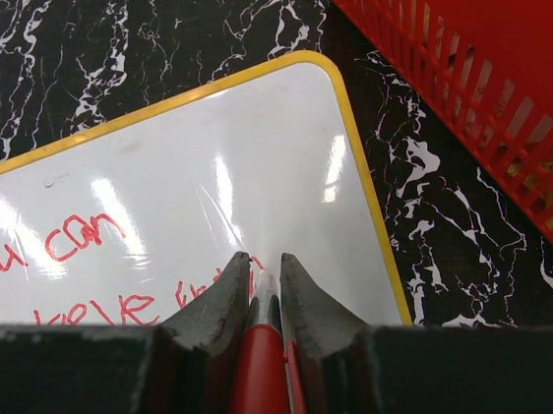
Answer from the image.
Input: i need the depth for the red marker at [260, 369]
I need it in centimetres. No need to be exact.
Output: Roughly 8 cm
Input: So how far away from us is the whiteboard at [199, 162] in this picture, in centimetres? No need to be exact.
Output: Roughly 21 cm
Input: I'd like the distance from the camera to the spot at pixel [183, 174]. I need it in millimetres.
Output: Roughly 211 mm
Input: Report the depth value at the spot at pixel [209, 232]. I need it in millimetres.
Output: Roughly 219 mm
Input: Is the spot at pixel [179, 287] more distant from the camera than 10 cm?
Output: Yes
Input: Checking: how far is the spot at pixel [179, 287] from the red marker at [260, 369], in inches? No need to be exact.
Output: Roughly 6 in
